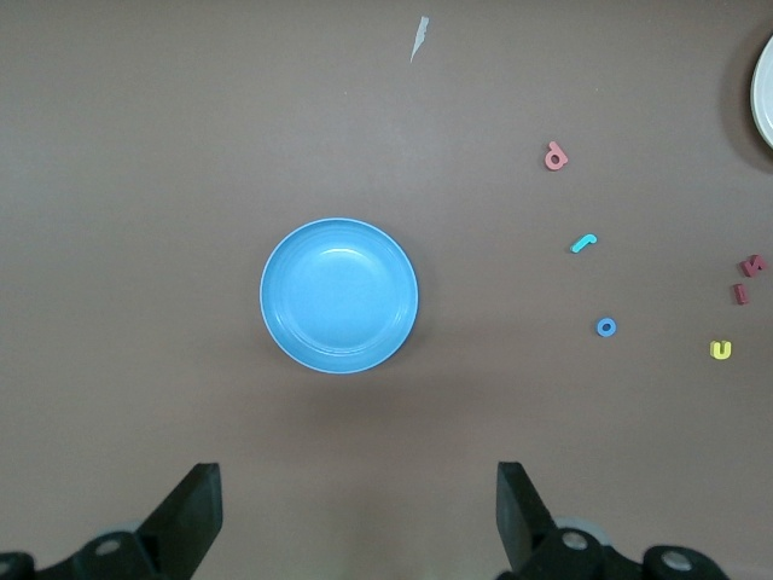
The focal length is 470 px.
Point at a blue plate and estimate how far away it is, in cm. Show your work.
Pixel: (339, 289)
Edges: (261, 295), (417, 295)
Size in pixels = 417 - 261 = 156 px
True size: about 19.7 cm
Depth = focal length * true size / size in pixels = 470 * 19.7 / 156 = 59.4 cm
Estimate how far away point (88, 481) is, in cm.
65.0
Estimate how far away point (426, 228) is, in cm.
59.9
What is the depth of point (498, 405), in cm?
63.4
